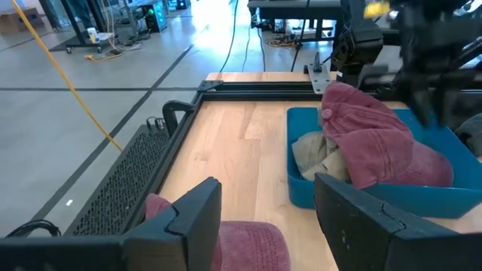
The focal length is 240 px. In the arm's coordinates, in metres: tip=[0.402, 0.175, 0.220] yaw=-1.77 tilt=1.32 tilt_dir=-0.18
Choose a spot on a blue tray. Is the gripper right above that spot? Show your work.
Blue tray: pixel (446, 202)
Where the gripper would land: below the picture
Error right in the picture ≈ 0.226 m
Error up in the picture ≈ 0.120 m
Picture right, in the arm's axes = (cos(yaw), sin(yaw)) = (cos(-1.77), sin(-1.77)) = (-0.198, -0.980)
Picture up, in the arm's axes = (-sin(yaw), cos(yaw)) = (0.980, -0.198)
Move = error right × picture right + error up × picture up = 0.226 × (-0.198, -0.980) + 0.120 × (0.980, -0.198) = (0.073, -0.245) m
Goal = tip + move = (0.402, 0.175) + (0.073, -0.245) = (0.475, -0.070) m
Length of the move = √(0.073² + (-0.245)²) = 0.256 m
Lined up (within 0.02 m)? 0.256 ≥ 0.02, so no
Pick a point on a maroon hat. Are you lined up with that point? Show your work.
Maroon hat: pixel (387, 158)
Where the gripper would land: below the picture
Error right in the picture ≈ 0.148 m
Error up in the picture ≈ 0.139 m
Picture right, in the arm's axes = (cos(yaw), sin(yaw)) = (cos(-1.77), sin(-1.77)) = (-0.198, -0.980)
Picture up, in the arm's axes = (-sin(yaw), cos(yaw)) = (0.980, -0.198)
Move = error right × picture right + error up × picture up = 0.148 × (-0.198, -0.980) + 0.139 × (0.980, -0.198) = (0.107, -0.173) m
Goal = tip + move = (0.402, 0.175) + (0.107, -0.173) = (0.509, 0.002) m
Length of the move = √(0.107² + (-0.173)²) = 0.203 m
Lined up (within 0.02 m)? 0.203 ≥ 0.02, so no
